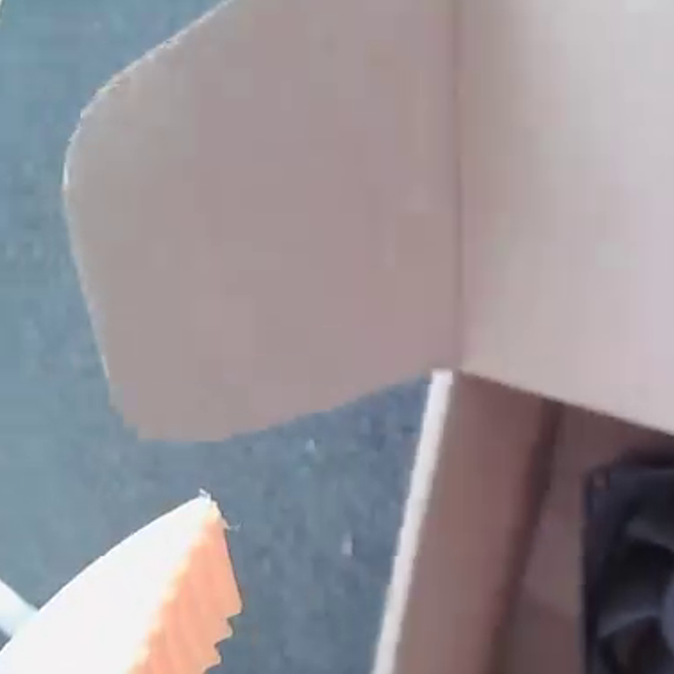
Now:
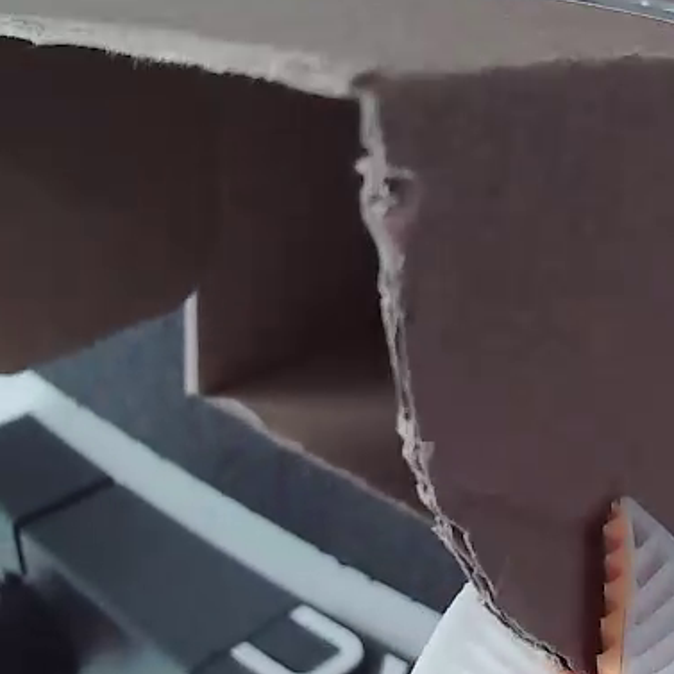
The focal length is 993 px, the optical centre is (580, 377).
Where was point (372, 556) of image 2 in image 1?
out of view
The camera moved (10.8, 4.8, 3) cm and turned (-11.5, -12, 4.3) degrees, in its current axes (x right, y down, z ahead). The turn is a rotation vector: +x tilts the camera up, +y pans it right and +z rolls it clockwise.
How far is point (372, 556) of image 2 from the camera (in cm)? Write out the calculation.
In image 1: out of view, so can't triangulate
Depth by eye ≈ 37.9 cm
